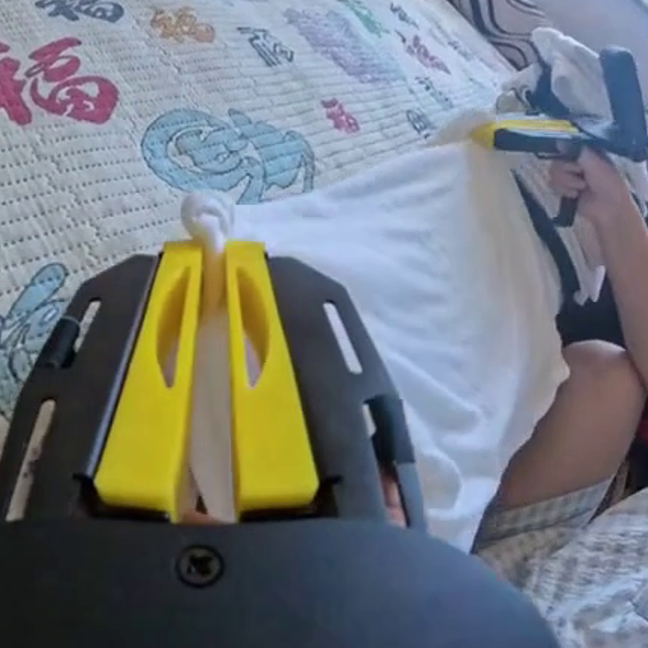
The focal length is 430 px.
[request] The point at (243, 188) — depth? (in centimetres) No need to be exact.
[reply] around 33 cm
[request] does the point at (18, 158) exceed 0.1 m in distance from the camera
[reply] yes
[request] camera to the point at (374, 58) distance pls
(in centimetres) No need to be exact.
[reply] around 60 cm
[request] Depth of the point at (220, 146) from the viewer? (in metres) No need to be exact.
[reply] around 0.34 m
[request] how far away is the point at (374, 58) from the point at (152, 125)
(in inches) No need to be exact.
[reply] around 18 in
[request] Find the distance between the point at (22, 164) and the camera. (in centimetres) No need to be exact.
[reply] around 22 cm
